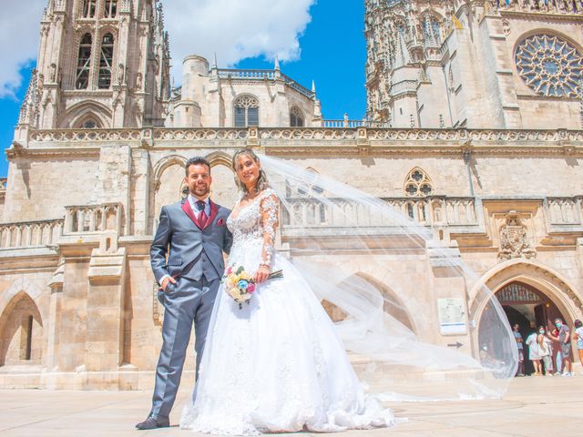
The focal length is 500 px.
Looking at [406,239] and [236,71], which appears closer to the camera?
[406,239]

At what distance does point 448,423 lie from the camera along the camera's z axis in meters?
3.58

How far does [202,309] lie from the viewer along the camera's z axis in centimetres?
427

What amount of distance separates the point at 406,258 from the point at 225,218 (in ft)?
25.7

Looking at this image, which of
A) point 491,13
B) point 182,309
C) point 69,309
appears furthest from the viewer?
point 491,13

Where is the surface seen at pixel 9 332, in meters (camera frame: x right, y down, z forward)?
(-6.86, 2.78, 12.23)

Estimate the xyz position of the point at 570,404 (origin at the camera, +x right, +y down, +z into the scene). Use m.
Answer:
(2.76, 1.84, 4.97)

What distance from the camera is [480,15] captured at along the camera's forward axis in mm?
30016

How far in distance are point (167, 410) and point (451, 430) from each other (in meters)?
2.08

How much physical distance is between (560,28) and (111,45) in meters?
33.4

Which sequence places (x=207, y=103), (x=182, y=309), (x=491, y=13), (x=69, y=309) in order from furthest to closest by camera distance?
1. (x=207, y=103)
2. (x=491, y=13)
3. (x=69, y=309)
4. (x=182, y=309)

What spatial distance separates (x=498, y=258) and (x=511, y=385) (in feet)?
14.3

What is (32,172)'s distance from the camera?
2336 cm

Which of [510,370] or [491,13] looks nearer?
[510,370]

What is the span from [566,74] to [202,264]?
33.9 metres

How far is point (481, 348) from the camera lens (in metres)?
6.68

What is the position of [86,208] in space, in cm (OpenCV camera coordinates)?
(-483, -25, 1182)

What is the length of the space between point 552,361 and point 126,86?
34.7 meters

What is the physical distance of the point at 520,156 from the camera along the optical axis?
22625mm

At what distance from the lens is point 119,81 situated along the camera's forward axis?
126 feet

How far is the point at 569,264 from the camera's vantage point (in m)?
12.3

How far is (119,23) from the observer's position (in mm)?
40719
